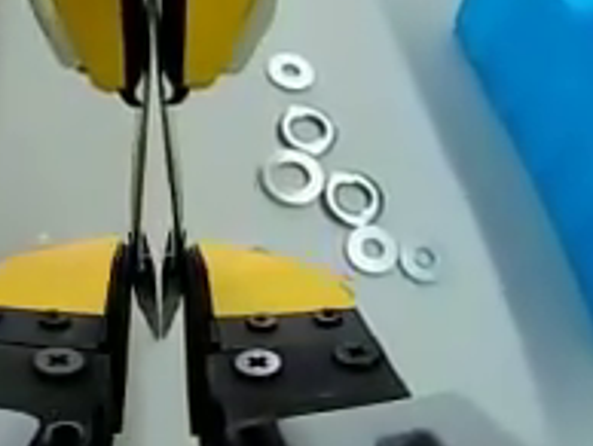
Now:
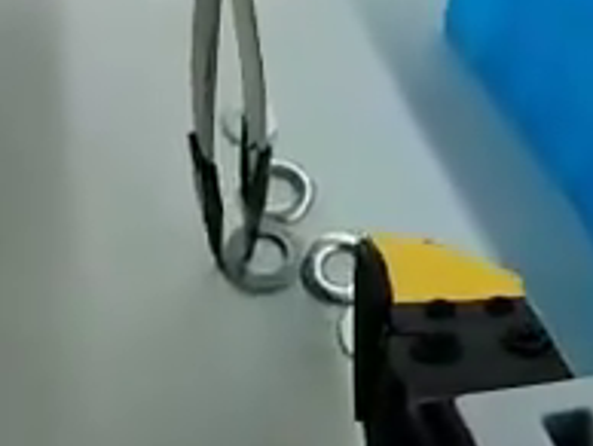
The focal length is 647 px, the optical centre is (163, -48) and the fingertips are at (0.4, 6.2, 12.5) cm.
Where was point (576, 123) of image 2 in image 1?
[549, 124]
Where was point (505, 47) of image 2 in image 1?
[502, 52]
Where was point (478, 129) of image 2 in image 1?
[470, 113]
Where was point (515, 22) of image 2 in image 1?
[512, 35]
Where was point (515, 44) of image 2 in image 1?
[509, 52]
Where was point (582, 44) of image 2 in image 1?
[563, 63]
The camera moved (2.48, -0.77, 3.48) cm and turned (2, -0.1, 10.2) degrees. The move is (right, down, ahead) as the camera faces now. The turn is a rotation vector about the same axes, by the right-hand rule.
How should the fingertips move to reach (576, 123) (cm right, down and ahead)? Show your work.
In image 1: (549, 124)
Lens distortion: too large to triangulate
Estimated depth ≈ 13.9 cm
Right of the camera ≈ 10.7 cm
Down from the camera ≈ 4.4 cm
Offset = (right, down, depth) - fingertips = (10.7, 4.4, 13.9) - (0.4, 6.2, 12.5) = (10.3, -1.8, 1.4) cm
Would the fingertips close on that exact spot? no
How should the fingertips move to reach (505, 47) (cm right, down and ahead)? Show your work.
In image 1: (502, 52)
Lens distortion: too large to triangulate
Estimated depth ≈ 16.8 cm
Right of the camera ≈ 9.9 cm
Down from the camera ≈ 2.7 cm
Offset = (right, down, depth) - fingertips = (9.9, 2.7, 16.8) - (0.4, 6.2, 12.5) = (9.5, -3.5, 4.3) cm
Would the fingertips close on that exact spot? no
